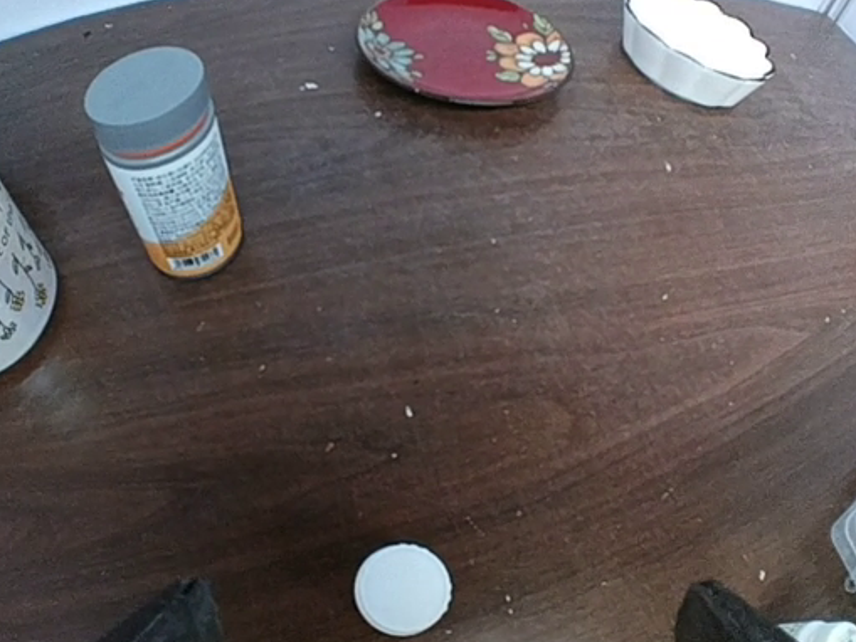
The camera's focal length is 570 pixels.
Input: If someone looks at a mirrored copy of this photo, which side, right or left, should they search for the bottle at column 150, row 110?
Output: right
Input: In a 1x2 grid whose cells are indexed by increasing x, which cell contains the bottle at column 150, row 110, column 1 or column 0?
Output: column 0
